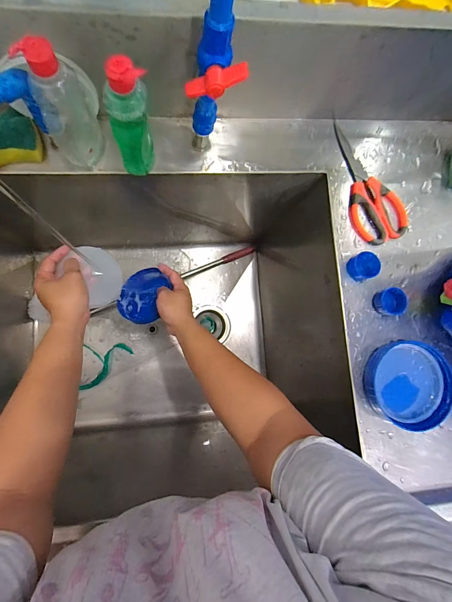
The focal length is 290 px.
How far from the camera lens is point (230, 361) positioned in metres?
0.420

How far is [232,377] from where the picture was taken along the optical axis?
400 mm

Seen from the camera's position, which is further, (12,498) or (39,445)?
(39,445)

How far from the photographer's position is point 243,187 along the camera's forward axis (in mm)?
791

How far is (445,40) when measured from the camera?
349mm

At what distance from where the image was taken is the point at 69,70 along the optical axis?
0.927 ft

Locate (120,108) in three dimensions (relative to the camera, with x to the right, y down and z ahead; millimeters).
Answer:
(-115, -207, 294)

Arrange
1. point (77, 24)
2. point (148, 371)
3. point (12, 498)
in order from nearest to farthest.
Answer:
point (12, 498) < point (77, 24) < point (148, 371)

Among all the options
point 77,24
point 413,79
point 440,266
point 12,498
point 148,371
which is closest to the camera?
point 12,498

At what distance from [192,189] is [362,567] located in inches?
30.06

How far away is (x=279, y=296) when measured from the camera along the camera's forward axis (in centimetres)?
74.0

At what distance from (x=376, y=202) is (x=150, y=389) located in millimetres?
637

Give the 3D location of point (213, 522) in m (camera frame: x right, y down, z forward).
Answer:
(-0.012, 0.176, 0.237)

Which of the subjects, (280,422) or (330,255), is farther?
(330,255)

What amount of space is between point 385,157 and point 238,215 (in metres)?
0.399

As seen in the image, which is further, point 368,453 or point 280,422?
point 368,453

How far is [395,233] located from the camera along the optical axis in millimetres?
471

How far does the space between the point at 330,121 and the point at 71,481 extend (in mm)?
912

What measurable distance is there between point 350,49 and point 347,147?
14.3 centimetres

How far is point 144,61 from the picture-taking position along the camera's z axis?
327 mm

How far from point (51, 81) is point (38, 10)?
61 mm

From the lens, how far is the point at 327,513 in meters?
0.228

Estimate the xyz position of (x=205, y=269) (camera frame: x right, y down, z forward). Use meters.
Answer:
(-0.063, -0.089, 0.800)
